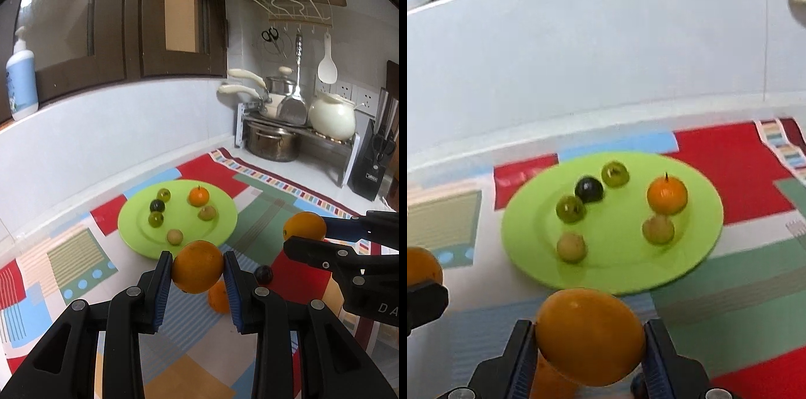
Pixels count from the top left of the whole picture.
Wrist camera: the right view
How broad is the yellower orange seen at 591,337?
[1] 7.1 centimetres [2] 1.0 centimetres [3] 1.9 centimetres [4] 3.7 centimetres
4
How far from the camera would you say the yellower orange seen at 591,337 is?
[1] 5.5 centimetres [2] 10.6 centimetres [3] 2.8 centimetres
2
